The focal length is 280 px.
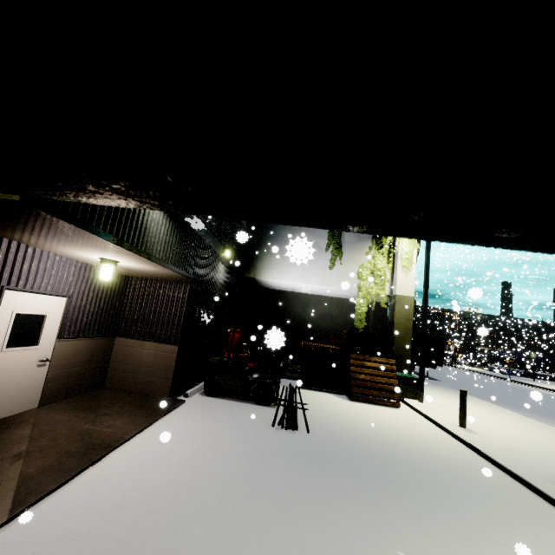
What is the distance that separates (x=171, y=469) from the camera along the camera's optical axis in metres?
4.59

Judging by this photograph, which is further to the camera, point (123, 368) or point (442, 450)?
point (123, 368)

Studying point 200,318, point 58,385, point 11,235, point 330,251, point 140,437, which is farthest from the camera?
point 330,251

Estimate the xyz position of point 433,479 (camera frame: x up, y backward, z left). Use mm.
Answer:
(-4033, -5551, -3114)

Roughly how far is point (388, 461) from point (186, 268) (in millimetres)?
7038

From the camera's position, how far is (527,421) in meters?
11.5

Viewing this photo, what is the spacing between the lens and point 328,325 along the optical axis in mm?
19188

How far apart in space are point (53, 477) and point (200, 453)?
2.23m

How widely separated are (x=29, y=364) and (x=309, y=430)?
6.43 metres

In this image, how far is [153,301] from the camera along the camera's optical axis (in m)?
8.68

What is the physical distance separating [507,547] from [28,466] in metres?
6.93

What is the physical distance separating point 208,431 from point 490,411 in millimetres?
12781

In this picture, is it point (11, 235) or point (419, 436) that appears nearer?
point (11, 235)

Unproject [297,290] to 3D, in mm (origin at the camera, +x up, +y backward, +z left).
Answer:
(-847, -18703, -1374)

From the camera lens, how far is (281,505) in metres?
4.07

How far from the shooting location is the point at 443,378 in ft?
84.3

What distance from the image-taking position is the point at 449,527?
13.5ft

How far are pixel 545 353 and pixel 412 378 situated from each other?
95.7 m

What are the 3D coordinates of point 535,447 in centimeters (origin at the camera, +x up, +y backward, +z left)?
(-492, -801, -744)

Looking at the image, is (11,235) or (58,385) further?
(58,385)

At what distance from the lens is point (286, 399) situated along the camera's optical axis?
31.8ft

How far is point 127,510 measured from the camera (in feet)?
11.6

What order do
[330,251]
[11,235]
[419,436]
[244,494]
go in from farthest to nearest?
[330,251], [419,436], [11,235], [244,494]
